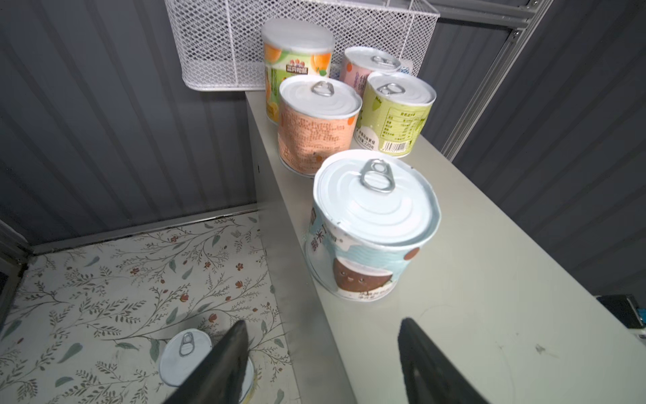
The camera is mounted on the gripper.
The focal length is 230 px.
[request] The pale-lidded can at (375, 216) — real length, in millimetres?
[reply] I make the pale-lidded can at (375, 216) about 94 mm.
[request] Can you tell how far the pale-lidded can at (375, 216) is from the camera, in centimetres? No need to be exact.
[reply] Its depth is about 12 cm.
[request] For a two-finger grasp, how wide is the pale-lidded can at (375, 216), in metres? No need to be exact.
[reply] Around 0.06 m, I'd say.
